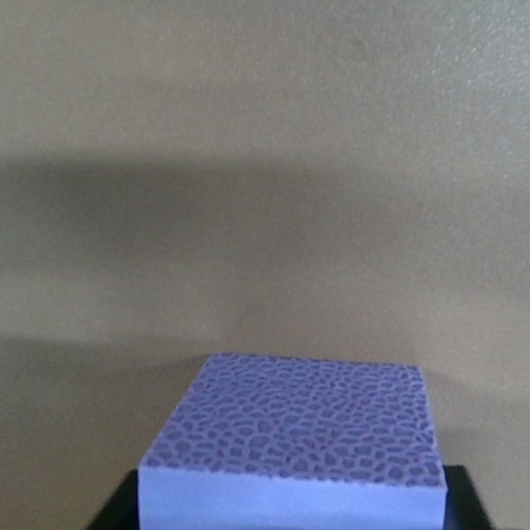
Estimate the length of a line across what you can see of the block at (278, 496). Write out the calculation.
Physical size: about 6.0 cm
Edges: (139, 496), (444, 496)
Size in the image = 444 - 139 = 305 px
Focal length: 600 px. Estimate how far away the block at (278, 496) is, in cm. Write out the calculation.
Distance = focal length * physical size / size in the image = 600 * 6.0 / 305 = 11.8 cm
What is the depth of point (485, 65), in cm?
14.8
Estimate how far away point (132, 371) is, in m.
0.17
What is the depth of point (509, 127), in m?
0.15
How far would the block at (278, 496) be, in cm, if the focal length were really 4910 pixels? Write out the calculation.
Distance = focal length * physical size / size in the image = 4910 * 6.0 / 305 = 96.6 cm
